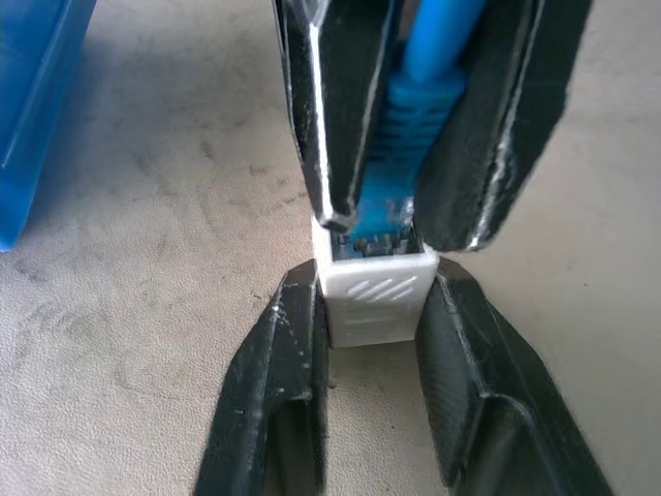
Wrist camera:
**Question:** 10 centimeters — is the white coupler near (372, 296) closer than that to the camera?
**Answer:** Yes

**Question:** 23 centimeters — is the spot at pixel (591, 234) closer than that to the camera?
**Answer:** Yes

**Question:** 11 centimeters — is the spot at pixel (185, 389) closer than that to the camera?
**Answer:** Yes

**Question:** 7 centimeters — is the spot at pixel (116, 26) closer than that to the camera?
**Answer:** No

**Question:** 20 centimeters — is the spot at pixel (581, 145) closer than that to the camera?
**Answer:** Yes

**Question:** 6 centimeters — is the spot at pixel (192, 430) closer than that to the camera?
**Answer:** No

